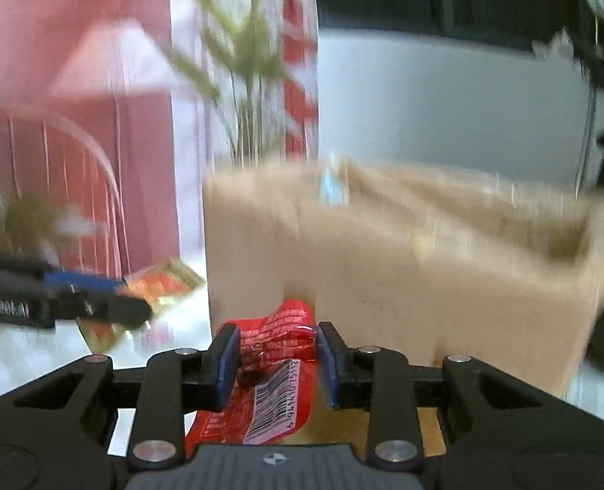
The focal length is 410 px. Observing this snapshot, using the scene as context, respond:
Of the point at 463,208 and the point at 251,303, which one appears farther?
the point at 463,208

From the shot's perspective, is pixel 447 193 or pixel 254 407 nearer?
pixel 254 407

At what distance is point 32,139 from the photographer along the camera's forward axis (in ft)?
1.63

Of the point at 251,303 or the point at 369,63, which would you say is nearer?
the point at 251,303

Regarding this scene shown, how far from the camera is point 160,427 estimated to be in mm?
62

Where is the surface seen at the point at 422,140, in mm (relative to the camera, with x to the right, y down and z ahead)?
(395, -334, 1263)

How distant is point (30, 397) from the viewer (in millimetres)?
65

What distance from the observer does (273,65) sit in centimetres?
79.9

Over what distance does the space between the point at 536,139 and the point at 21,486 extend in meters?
1.62

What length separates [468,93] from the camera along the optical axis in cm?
123.5

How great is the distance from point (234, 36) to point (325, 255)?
2.142ft

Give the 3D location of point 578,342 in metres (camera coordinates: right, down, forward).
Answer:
(0.119, 0.042, 0.144)

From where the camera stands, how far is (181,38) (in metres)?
0.63

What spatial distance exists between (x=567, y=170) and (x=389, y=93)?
0.81 meters

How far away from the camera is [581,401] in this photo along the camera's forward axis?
1.163 ft

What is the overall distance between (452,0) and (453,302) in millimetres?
1476

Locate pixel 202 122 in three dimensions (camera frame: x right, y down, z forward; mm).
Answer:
(-182, -225, 717)

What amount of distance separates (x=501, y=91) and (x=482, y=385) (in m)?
1.46

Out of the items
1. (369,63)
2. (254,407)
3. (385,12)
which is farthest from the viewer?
(385,12)

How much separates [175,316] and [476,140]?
116.8cm

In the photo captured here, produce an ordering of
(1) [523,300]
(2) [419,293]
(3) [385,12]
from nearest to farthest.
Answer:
(1) [523,300] → (2) [419,293] → (3) [385,12]

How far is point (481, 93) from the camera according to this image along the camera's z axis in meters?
1.24

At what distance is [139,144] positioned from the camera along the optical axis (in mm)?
638
